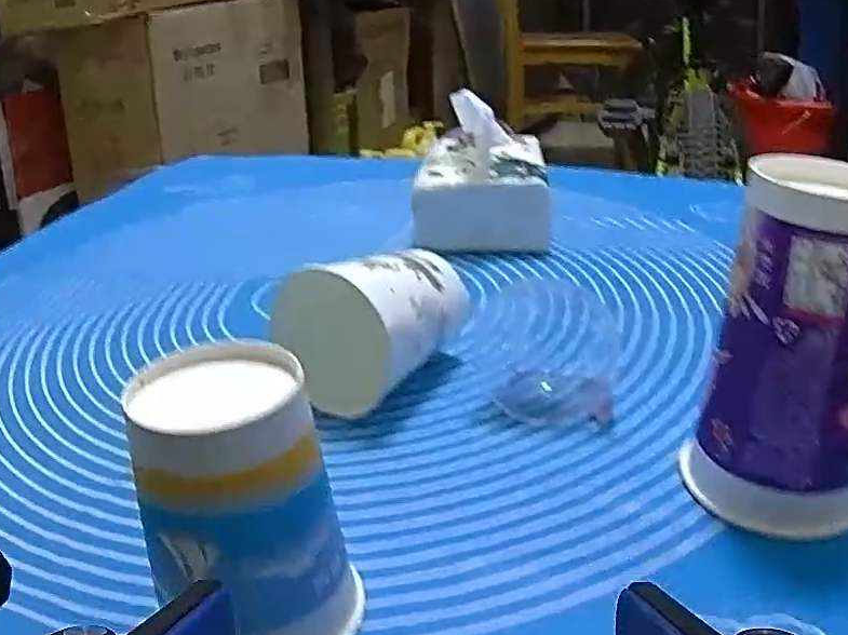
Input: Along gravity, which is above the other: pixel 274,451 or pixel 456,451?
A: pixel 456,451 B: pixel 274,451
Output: B
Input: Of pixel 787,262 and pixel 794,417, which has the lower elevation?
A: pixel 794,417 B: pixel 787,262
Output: A
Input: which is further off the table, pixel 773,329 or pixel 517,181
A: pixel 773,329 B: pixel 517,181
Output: A
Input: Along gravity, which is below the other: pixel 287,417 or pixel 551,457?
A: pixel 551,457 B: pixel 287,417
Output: A
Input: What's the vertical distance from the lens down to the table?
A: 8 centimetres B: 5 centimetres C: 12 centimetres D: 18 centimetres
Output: D
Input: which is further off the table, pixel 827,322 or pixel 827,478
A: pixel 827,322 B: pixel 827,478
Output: A
